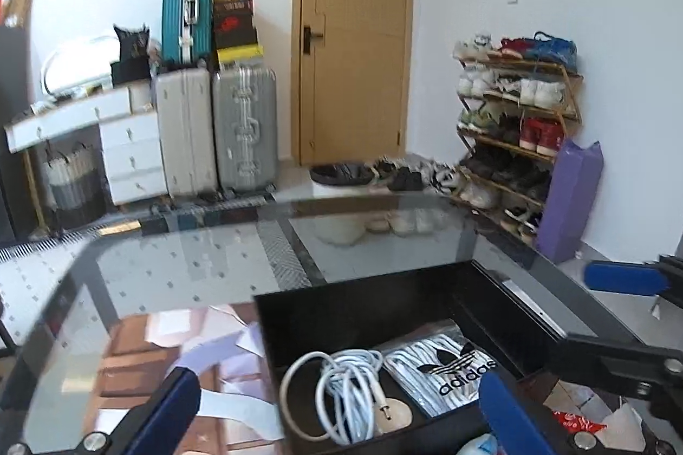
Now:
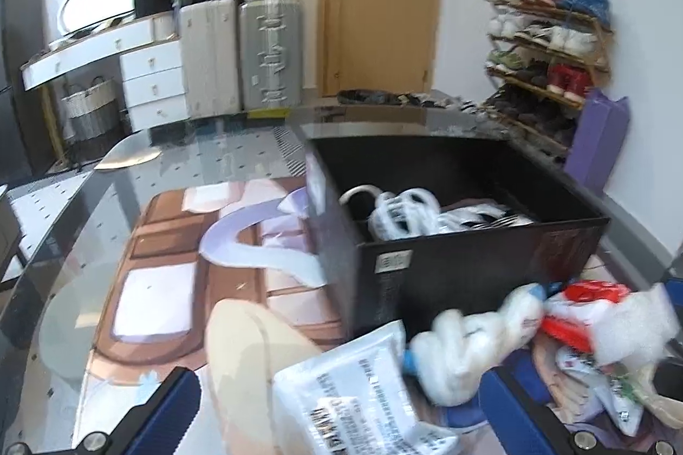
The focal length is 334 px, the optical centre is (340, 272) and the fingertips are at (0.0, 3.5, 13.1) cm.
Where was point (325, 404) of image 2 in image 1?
out of view
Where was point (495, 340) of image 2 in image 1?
out of view
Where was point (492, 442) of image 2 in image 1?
out of view
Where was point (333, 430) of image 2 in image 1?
out of view
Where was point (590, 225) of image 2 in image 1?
[543, 368]
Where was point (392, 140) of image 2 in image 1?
[341, 287]
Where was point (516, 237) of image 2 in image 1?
[457, 412]
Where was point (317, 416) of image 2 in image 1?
out of view
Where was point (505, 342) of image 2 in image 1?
out of view
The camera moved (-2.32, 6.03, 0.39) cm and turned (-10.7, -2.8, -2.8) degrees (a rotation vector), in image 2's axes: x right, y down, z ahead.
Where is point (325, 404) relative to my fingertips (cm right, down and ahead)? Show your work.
Match in image 1: out of view, so can't triangulate
Depth by eye ≈ 14.2 cm
Right of the camera ≈ -0.7 cm
Down from the camera ≈ 5.9 cm
Offset = (right, down, depth) − fingertips = (-0.7, 5.9, 14.2) − (0.0, 3.5, 13.1) = (-0.7, 2.4, 1.1) cm
Would the fingertips close on that exact spot? no
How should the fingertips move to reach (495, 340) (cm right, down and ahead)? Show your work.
Match in image 1: out of view, so can't triangulate
Depth by eye ≈ 14.3 cm
Right of the camera ≈ 7.3 cm
Down from the camera ≈ 3.2 cm
Offset = (right, down, depth) − fingertips = (7.3, 3.2, 14.3) − (0.0, 3.5, 13.1) = (7.3, -0.3, 1.2) cm
Would the fingertips close on that exact spot? no
